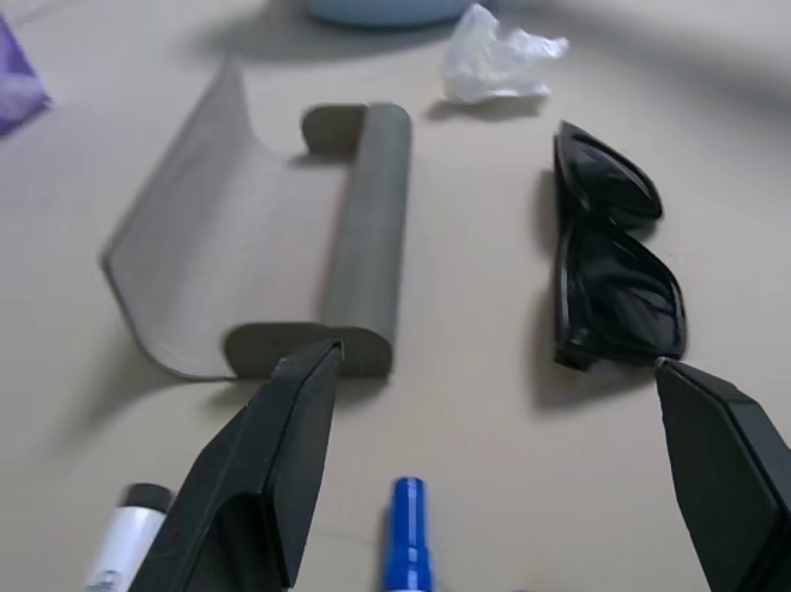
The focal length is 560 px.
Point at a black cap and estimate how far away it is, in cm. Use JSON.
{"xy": [151, 496], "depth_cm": 16.0}
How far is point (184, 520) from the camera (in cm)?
7.2
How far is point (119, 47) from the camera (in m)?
0.41
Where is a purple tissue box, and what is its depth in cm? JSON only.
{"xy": [23, 97], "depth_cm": 32.5}
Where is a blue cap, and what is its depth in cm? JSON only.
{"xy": [409, 574], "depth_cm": 14.5}
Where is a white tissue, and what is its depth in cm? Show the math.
Location: (484, 66)
Edge pixels: (449, 46), (545, 84)
Apparent span = sqrt((545 - 449)^2 + (84 - 46)^2) = 103 px
Actual span ≈ 6.2 cm
Depth = focal length * actual span / apparent span = 560 * 6.2 / 103 = 33.7 cm
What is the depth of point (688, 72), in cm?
36.1
